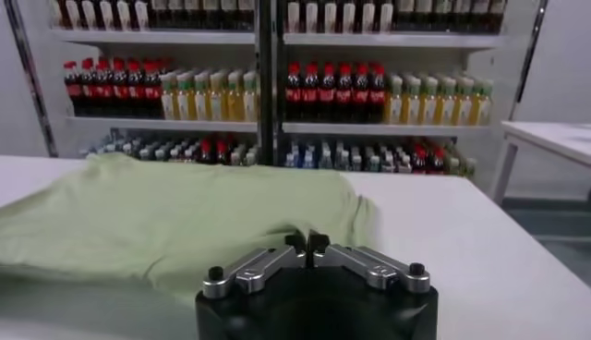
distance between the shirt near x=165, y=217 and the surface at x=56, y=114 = 1.31 m.
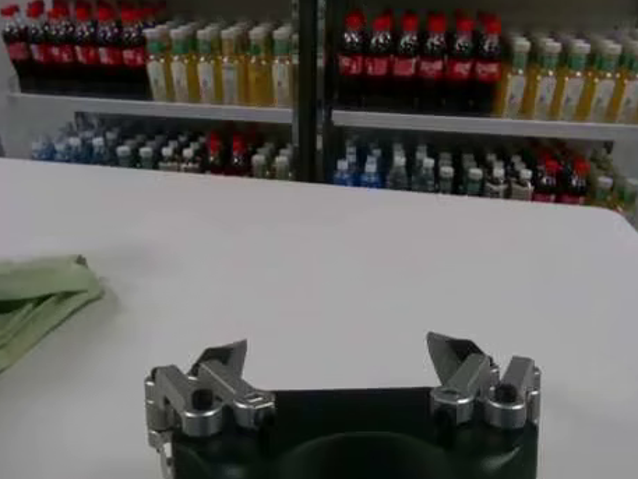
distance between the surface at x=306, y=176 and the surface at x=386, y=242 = 0.82 m.
